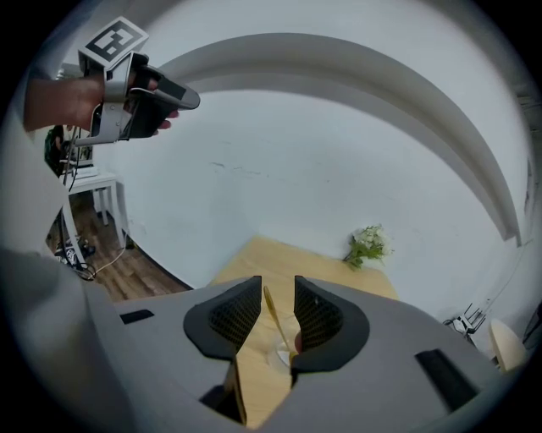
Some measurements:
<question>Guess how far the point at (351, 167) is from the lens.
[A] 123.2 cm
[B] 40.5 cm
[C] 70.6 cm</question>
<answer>[B]</answer>
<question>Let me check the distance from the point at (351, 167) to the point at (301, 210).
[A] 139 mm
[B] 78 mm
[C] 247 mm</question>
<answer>[C]</answer>
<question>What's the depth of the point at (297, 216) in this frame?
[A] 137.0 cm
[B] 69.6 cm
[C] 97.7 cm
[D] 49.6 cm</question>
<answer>[D]</answer>
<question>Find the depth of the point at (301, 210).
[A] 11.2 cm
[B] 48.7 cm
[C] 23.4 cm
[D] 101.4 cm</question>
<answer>[B]</answer>
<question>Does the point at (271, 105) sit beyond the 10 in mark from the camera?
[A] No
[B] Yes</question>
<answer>[B]</answer>
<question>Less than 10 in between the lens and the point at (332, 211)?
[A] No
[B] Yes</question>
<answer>[A]</answer>
